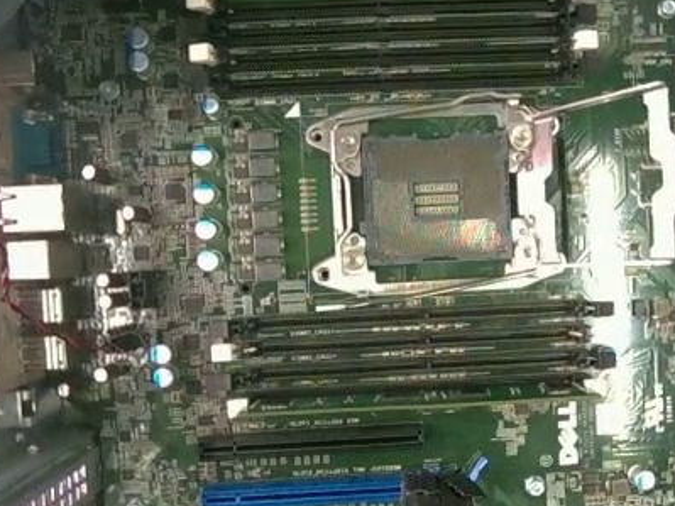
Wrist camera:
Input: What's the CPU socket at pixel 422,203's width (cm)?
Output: roughly 8.5 cm
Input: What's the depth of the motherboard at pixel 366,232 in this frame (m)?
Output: roughly 0.268 m
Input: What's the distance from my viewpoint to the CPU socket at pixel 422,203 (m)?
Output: roughly 0.269 m
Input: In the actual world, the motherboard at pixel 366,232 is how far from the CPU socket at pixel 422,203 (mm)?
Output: roughly 25 mm
